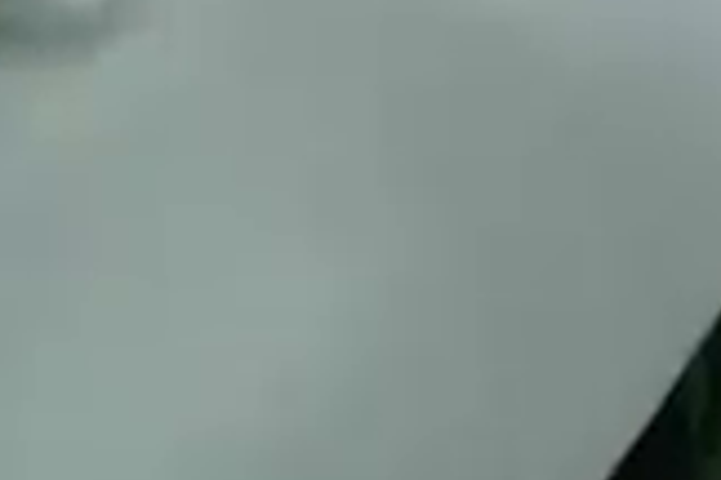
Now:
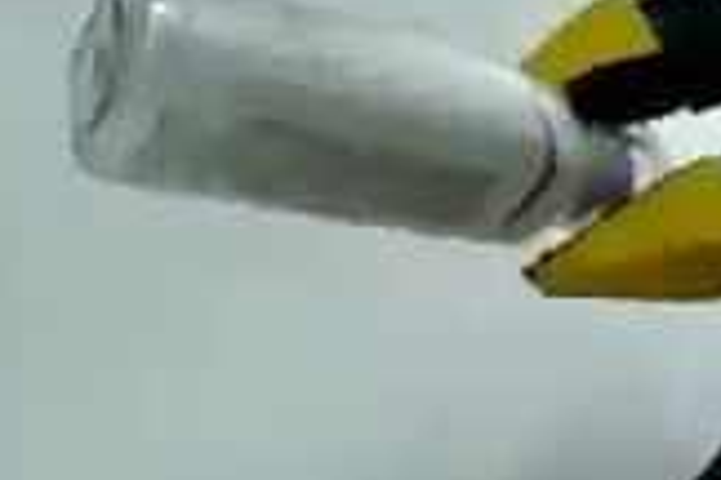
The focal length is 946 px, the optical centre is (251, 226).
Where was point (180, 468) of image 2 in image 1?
[280, 170]
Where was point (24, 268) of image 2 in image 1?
[70, 21]
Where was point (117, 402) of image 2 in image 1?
[197, 121]
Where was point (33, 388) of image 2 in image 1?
[103, 136]
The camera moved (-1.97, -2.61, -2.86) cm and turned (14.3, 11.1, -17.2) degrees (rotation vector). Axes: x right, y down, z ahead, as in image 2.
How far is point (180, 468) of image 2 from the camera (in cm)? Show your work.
In image 1: (280, 170)
Lens distortion: too large to triangulate
Estimated depth ≈ 23.3 cm
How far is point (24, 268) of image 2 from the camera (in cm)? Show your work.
In image 1: (70, 21)
Lens distortion: small
Corrected for the turn = (70, 21) rotated by (-14.3, -11.1, 17.2) degrees = (-83, 180)
Shift in x = -83 - 24 = -107 px
Pixels from centre = -83 - 251 = -334 px
Depth = (focal length * move right - pixels from centre * move ahead) / shift = (946 * (-1.97) - (-334) * (-2.86)) / (-107) = (-1863.62 - 955.24) / (-107) = -2818.86 / (-107) = 26.3 cm
